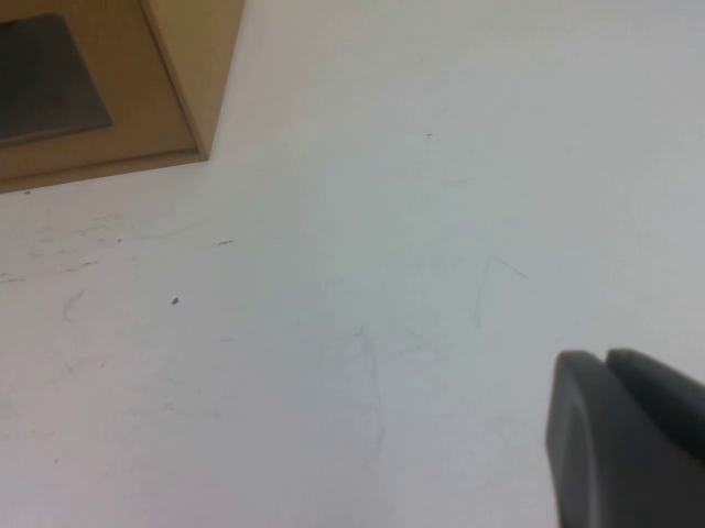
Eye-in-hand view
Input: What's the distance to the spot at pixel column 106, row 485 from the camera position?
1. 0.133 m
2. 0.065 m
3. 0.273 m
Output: 3
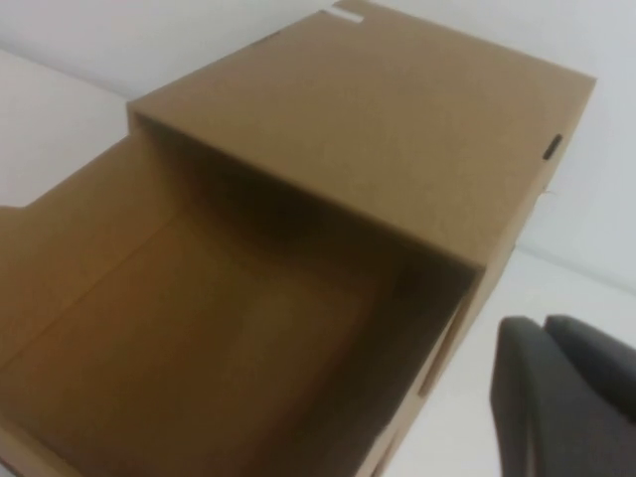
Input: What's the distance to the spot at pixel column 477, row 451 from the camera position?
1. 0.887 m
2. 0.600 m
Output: 2
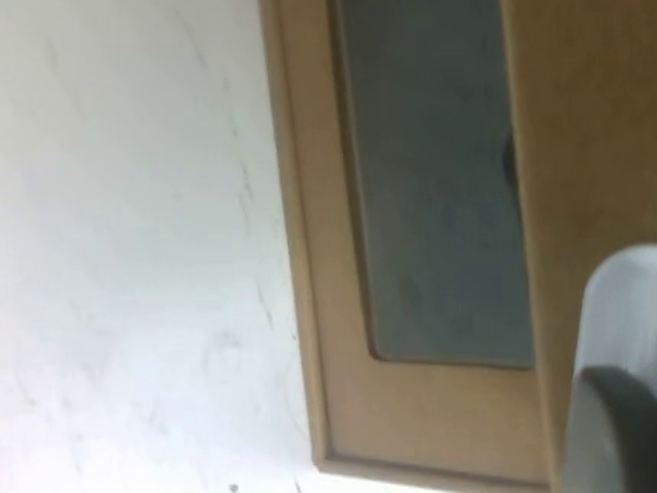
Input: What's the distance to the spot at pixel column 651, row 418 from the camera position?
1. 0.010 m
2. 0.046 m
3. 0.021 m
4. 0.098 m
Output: 4
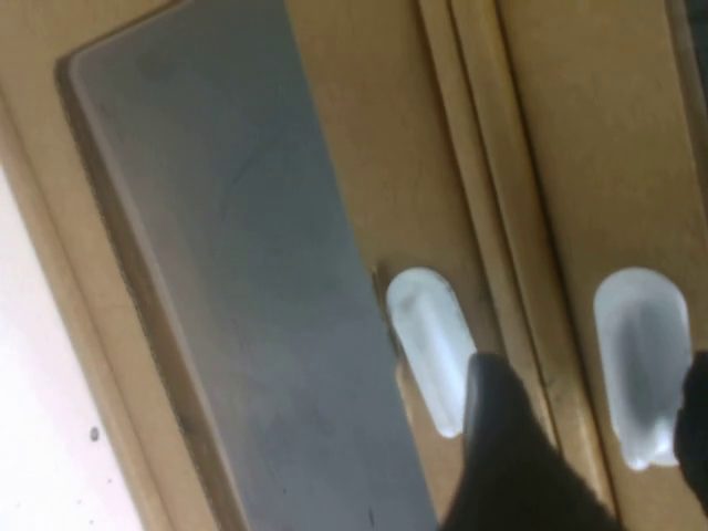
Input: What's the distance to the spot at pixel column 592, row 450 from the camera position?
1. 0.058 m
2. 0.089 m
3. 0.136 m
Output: 3
